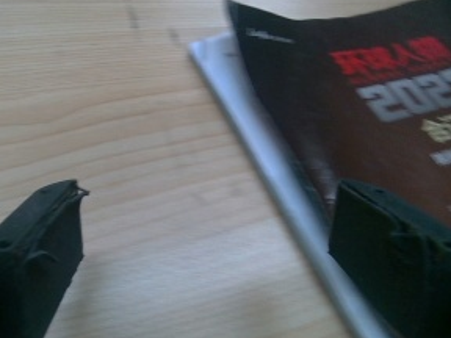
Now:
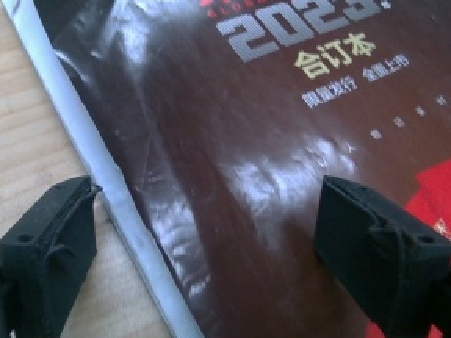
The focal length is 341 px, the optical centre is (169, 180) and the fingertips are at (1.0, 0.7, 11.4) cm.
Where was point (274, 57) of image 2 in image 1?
[407, 121]
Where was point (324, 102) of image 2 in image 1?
out of view
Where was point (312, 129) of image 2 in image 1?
[443, 182]
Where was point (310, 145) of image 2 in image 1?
[443, 195]
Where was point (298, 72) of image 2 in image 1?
[427, 136]
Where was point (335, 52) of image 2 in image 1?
out of view
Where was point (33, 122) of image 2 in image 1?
[222, 147]
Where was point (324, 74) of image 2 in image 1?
[449, 140]
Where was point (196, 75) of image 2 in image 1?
[349, 128]
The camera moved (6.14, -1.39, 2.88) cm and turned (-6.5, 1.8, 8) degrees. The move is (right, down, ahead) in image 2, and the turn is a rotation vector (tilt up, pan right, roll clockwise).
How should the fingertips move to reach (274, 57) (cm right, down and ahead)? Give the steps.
In image 1: (407, 121)
Lens distortion: small
With the camera's turn undone = (407, 121) rotated by (6.5, -1.8, -8) degrees = (385, 49)
Disparity in x = 385 - 274 = 111 px
Pixels from centre = 385 - 169 = 216 px
Depth = (focal length × move right - pixels from centre × move ahead) / disparity = (341 × 6.14 - 216 × 2.88) / 111 = (2093.74 - 622.08) / 111 = 1471.66 / 111 = 13.3 cm
Right of the camera = (x - centre x) × depth / focal length = (274 - 169) × 13.3 / 341 = 4.1 cm
Down from the camera = (y - centre y) × depth / focal length = (57 - 180) × 13.3 / 341 = -4.8 cm
From the fingertips = (right, down, depth) - fingertips = (4.1, -4.8, 13.3) - (1.0, 0.7, 11.4) = (3.1, -5.5, 1.9) cm
Between the fingers? no
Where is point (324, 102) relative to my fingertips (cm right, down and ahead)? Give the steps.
In image 1: out of view, so can't triangulate
Estimated depth ≈ 12.2 cm
Right of the camera = (x - centre x) × depth / focal length = (324 - 169) × 12.2 / 341 = 5.5 cm
Down from the camera = (y - centre y) × depth / focal length = (102 - 180) × 12.2 / 341 = -2.8 cm
From the fingertips = (right, down, depth) - fingertips = (5.5, -2.8, 12.2) - (1.0, 0.7, 11.4) = (4.5, -3.5, 0.8) cm
Between the fingers? no
